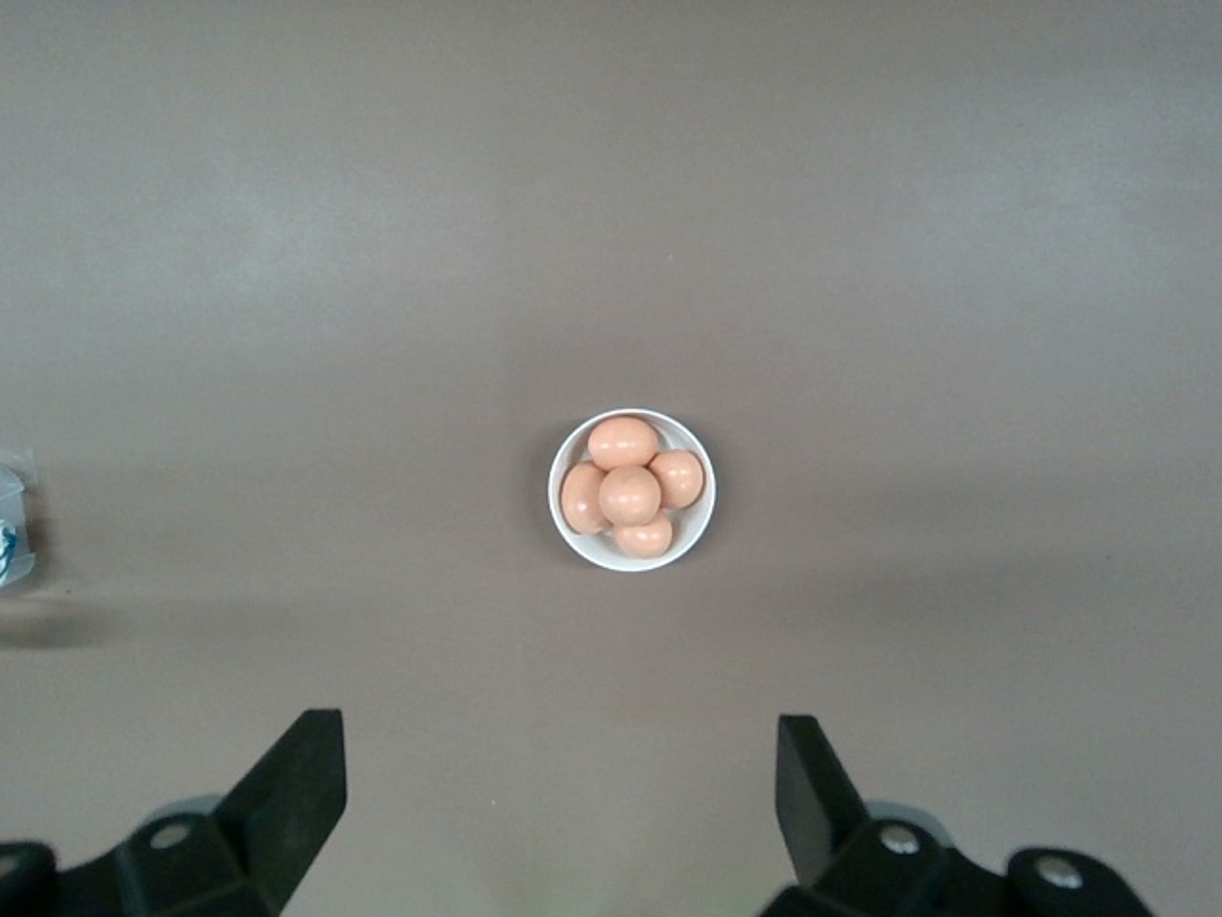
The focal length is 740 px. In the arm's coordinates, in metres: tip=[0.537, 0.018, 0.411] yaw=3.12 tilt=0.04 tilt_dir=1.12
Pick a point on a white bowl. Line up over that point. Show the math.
White bowl: at (600, 549)
Where the gripper would land: (604, 465)
Offset right in the image ≈ -0.004 m
Offset up in the image ≈ -0.064 m
Image right, in the arm's axes = (cos(yaw), sin(yaw)) = (cos(3.12), sin(3.12)) = (-1.000, 0.022)
Image up, in the arm's axes = (-sin(yaw), cos(yaw)) = (-0.022, -1.000)
Move = offset right × image right + offset up × image up = -0.004 × (-1.000, 0.022) + (-0.064) × (-0.022, -1.000) = (0.005, 0.064) m
New position = tip + move = (0.537, 0.018) + (0.005, 0.064) = (0.542, 0.082) m
Length of the move = √(0.005² + 0.064²) = 0.064 m
Lined up before moving (within 0.02 m)? 0.064 ≥ 0.02, so no
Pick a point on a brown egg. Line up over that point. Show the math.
Brown egg: at (631, 495)
Where the gripper would land: (604, 465)
Offset right in the image ≈ 0.018 m
Offset up in the image ≈ -0.017 m
Image right, in the arm's axes = (cos(yaw), sin(yaw)) = (cos(3.12), sin(3.12)) = (-1.000, 0.022)
Image up, in the arm's axes = (-sin(yaw), cos(yaw)) = (-0.022, -1.000)
Move = offset right × image right + offset up × image up = 0.018 × (-1.000, 0.022) + (-0.017) × (-0.022, -1.000) = (-0.018, 0.017) m
New position = tip + move = (0.537, 0.018) + (-0.018, 0.017) = (0.519, 0.035) m
Length of the move = √((-0.018)² + 0.017²) = 0.025 m
Lined up before moving (within 0.02 m)? 0.025 ≥ 0.02, so no
